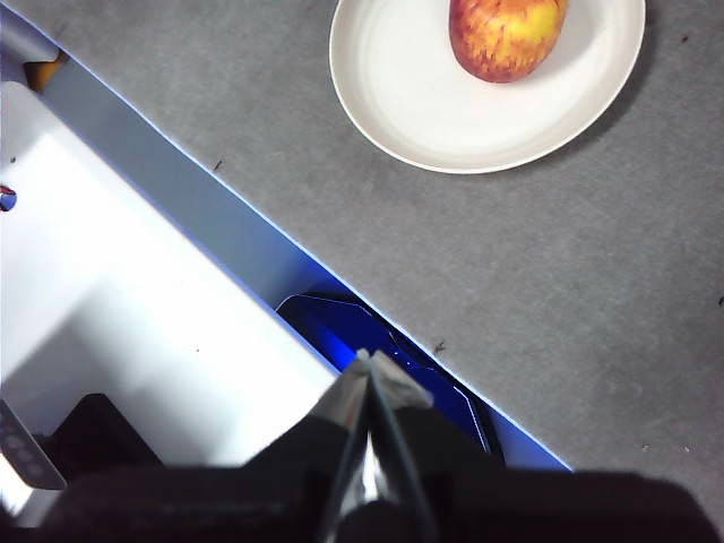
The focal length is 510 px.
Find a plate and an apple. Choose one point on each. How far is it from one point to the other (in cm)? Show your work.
Plate: pixel (453, 103), depth ≈ 35.8 cm
Apple: pixel (506, 34), depth ≈ 29.2 cm
Difference in the image plane ≈ 2.6 cm
Depth difference = 35.8 - 29.2 = 6.6 cm
Straight-line distance = √(difference in the image plane² + depth difference²) = √(2.6² + 6.6²) = 7.1 cm
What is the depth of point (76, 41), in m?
0.466
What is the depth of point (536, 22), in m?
0.289
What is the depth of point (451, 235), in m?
0.345
